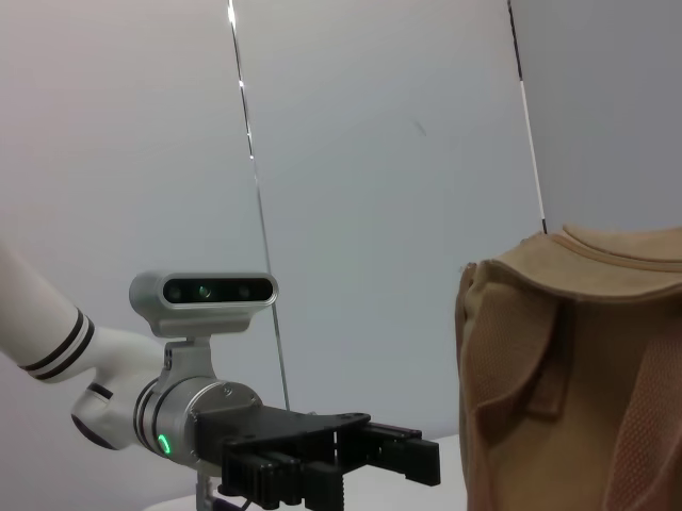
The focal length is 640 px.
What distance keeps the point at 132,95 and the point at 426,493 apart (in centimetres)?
60.9

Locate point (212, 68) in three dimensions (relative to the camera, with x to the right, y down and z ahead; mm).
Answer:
(-180, -250, 859)

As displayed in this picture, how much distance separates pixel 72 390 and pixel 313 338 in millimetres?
308

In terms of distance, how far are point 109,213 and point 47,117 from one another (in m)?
0.14

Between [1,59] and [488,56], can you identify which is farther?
[488,56]

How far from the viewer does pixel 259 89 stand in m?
0.87

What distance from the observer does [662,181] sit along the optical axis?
79.0cm

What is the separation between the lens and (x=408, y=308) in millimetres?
916

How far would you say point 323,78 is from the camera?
89.4cm

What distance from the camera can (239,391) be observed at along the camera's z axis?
413 mm

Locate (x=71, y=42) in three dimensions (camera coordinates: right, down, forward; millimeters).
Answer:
(-347, -271, 819)

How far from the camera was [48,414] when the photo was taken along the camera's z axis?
2.614ft

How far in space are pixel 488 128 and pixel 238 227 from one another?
394 millimetres

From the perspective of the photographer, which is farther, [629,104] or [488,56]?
[488,56]

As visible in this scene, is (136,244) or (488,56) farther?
(488,56)

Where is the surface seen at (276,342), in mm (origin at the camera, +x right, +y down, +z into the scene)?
(-97, 116, 873)

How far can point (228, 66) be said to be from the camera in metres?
0.86

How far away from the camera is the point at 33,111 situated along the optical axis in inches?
31.77

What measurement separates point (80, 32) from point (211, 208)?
10.67 inches

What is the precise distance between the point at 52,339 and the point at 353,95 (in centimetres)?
56.3

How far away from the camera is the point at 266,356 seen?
0.87 m
